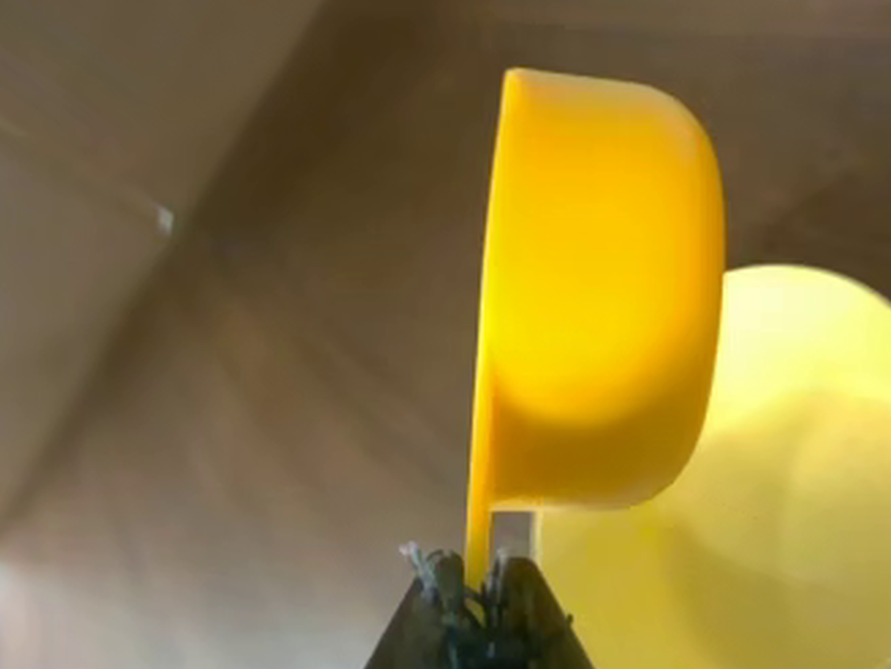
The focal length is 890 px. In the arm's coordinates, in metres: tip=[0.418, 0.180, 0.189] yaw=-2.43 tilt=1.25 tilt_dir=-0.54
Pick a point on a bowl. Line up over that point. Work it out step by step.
Bowl: at (810, 499)
Going straight down, the gripper lands: below the picture
Error right in the picture ≈ -0.026 m
Error up in the picture ≈ 0.075 m
Picture right, in the arm's axes = (cos(yaw), sin(yaw)) = (cos(-2.43), sin(-2.43)) = (-0.757, -0.653)
Picture up, in the arm's axes = (-sin(yaw), cos(yaw)) = (0.653, -0.757)
Move = error right · picture right + error up · picture up = -0.026 · (-0.757, -0.653) + 0.075 · (0.653, -0.757) = (0.069, -0.040) m
Goal = tip + move = (0.418, 0.180) + (0.069, -0.040) = (0.487, 0.140) m
Length of the move = √(0.069² + (-0.040)²) = 0.080 m
Lined up before moving (within 0.02 m)? 0.080 ≥ 0.02, so no
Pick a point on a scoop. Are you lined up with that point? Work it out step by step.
Scoop: at (598, 292)
Going straight down, the gripper lands: below the picture
Error right in the picture ≈ 0.021 m
Error up in the picture ≈ 0.028 m
Picture right, in the arm's axes = (cos(yaw), sin(yaw)) = (cos(-2.43), sin(-2.43)) = (-0.757, -0.653)
Picture up, in the arm's axes = (-sin(yaw), cos(yaw)) = (0.653, -0.757)
Move = error right · picture right + error up · picture up = 0.021 · (-0.757, -0.653) + 0.028 · (0.653, -0.757) = (0.002, -0.035) m
Goal = tip + move = (0.418, 0.180) + (0.002, -0.035) = (0.420, 0.145) m
Length of the move = √(0.002² + (-0.035)²) = 0.035 m
Lined up (within 0.02 m)? 0.035 ≥ 0.02, so no
